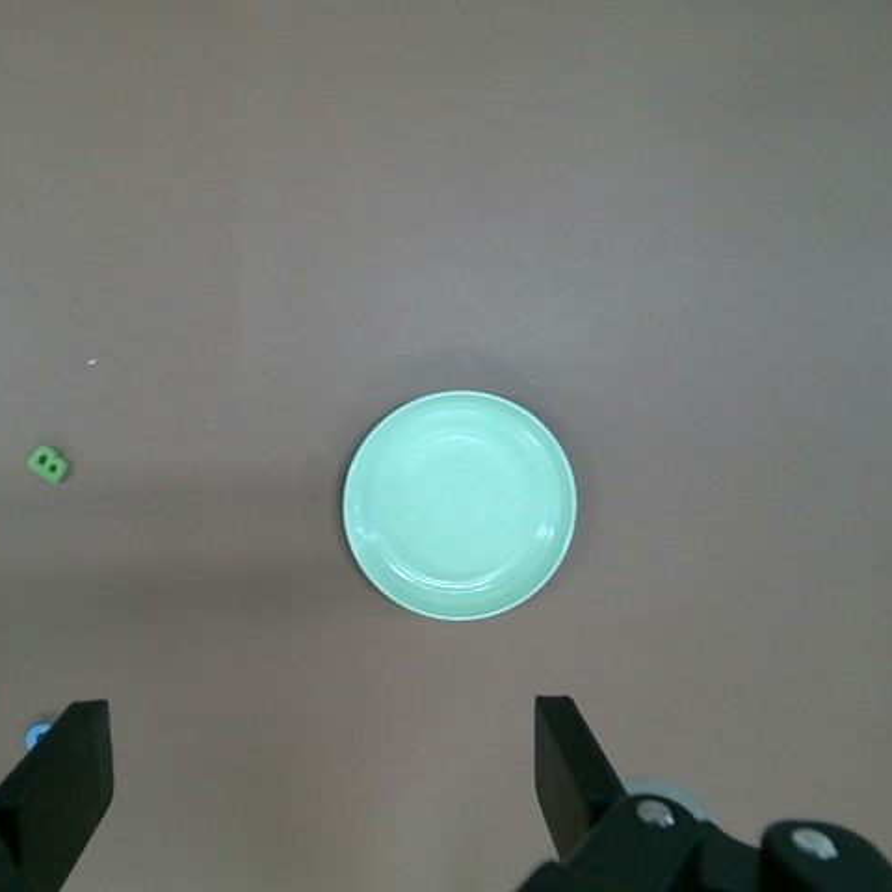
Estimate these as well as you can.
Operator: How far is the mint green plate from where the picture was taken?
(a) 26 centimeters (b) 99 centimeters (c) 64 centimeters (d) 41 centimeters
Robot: (c) 64 centimeters
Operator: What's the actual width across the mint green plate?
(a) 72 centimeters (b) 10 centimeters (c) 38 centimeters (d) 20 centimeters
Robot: (d) 20 centimeters
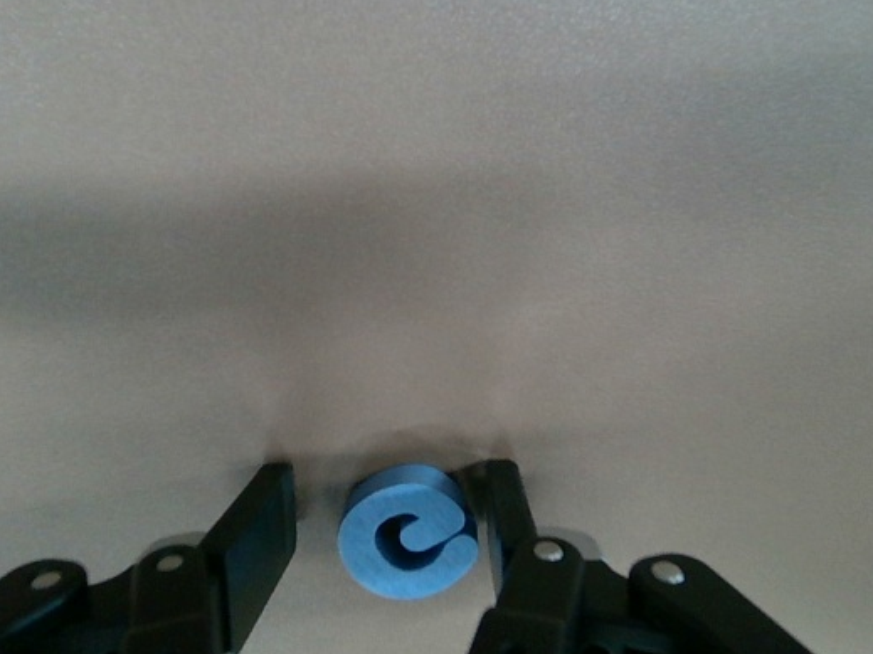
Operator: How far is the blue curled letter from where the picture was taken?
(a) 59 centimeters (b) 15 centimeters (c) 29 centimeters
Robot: (b) 15 centimeters
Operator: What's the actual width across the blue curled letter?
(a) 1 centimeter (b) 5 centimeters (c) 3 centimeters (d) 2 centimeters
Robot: (c) 3 centimeters
